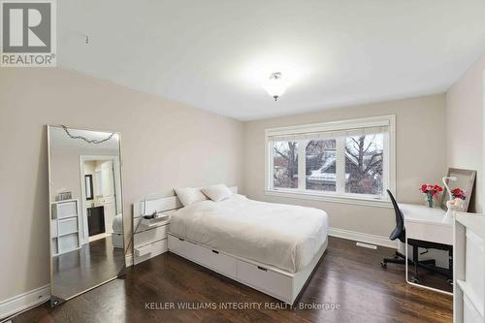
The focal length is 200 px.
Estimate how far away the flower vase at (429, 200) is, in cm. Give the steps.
Edges: (428, 193), (432, 207)
True size: about 21.2 cm
Size in the image = sqrt((432 - 428)^2 + (207 - 193)^2) = 15 px
Depth = focal length * true size / size in the image = 200 * 21.2 / 15 = 282.7 cm
